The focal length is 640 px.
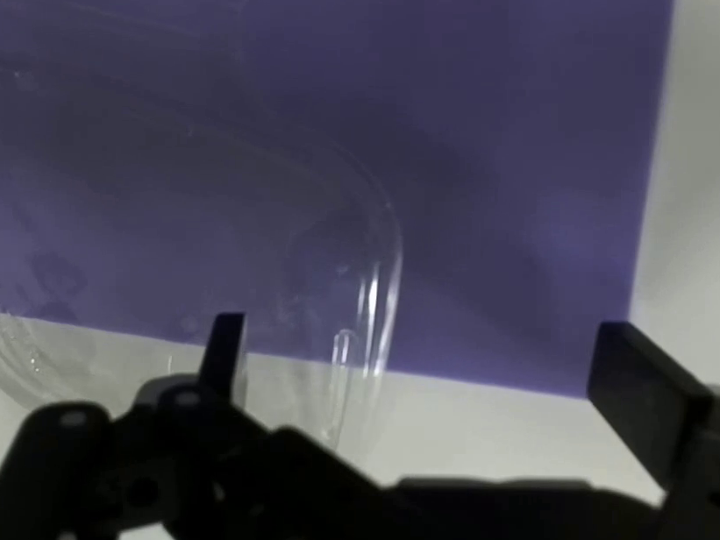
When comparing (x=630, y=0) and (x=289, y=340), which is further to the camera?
(x=289, y=340)

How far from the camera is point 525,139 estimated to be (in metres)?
0.18

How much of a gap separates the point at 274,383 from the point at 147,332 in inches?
2.07

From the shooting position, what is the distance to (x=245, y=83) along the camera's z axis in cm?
20.0

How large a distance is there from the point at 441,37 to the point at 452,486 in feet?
0.42

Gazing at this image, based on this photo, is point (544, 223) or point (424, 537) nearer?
point (424, 537)

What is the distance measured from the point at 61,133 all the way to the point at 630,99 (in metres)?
0.18

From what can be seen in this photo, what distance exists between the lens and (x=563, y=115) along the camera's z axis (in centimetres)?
17.7

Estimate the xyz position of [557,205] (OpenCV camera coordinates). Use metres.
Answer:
(0.054, -0.018, 0.182)

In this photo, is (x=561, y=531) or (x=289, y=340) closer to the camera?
(x=561, y=531)

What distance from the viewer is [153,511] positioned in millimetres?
113

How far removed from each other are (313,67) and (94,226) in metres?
0.10

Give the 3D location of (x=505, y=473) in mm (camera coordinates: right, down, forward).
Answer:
(44, 63, 204)

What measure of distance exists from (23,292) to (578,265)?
0.666 feet

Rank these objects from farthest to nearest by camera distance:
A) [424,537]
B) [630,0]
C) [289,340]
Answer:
[289,340] > [630,0] > [424,537]

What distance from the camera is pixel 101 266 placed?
23.1 centimetres

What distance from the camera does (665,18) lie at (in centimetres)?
16.6

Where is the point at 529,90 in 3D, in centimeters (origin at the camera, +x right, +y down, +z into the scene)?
(4.5, -4.8, 17.8)

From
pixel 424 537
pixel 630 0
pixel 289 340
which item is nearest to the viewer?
pixel 424 537

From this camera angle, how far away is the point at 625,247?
0.589ft

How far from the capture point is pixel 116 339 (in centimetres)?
23.6

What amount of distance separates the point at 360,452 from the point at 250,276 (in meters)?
0.07

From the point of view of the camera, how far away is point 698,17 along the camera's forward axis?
0.16 meters
